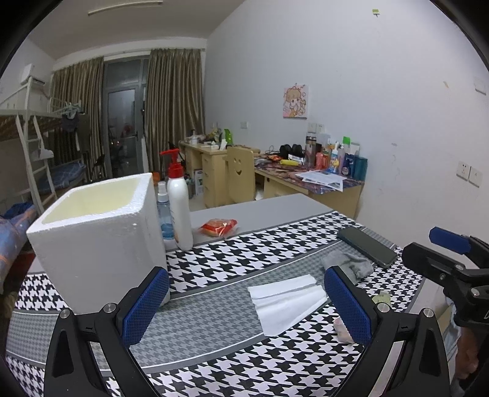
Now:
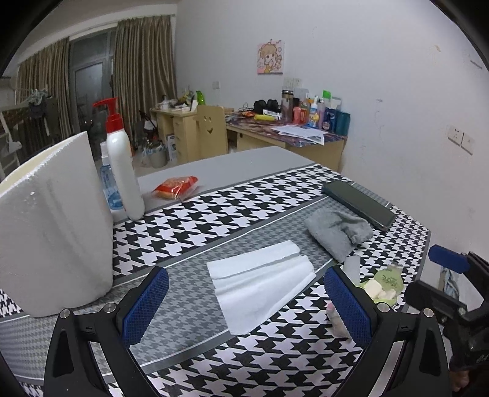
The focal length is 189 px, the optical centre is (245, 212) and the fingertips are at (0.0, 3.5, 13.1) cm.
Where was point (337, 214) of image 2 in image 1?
[346, 255]
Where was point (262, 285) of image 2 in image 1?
[288, 304]
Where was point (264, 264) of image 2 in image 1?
[290, 290]
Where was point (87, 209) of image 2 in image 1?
[157, 238]
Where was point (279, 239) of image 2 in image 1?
[301, 273]
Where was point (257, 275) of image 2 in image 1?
[284, 297]
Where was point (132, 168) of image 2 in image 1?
[189, 209]
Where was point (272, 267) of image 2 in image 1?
[295, 292]
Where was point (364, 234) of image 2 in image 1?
[365, 271]
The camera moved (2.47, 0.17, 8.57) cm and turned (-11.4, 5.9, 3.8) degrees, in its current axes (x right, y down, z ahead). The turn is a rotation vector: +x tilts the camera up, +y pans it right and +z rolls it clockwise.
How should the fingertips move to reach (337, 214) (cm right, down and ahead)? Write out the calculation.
In image 1: (346, 255)
Lens distortion: too large to triangulate
Estimated depth ≈ 24.8 cm
Right of the camera ≈ 13.1 cm
Down from the camera ≈ 0.2 cm
From the fingertips = (right, down, depth) - fingertips = (13.1, 0.2, 24.8) - (0.0, 3.5, 13.1) = (13.1, -3.3, 11.7) cm
Is that point where the fingertips would close? no
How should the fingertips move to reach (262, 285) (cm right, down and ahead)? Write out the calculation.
In image 1: (288, 304)
Lens distortion: too large to triangulate
Estimated depth ≈ 18.1 cm
Right of the camera ≈ 1.7 cm
Down from the camera ≈ 7.4 cm
From the fingertips = (right, down, depth) - fingertips = (1.7, 7.4, 18.1) - (0.0, 3.5, 13.1) = (1.7, 3.9, 5.0) cm
Is that point where the fingertips would close? no
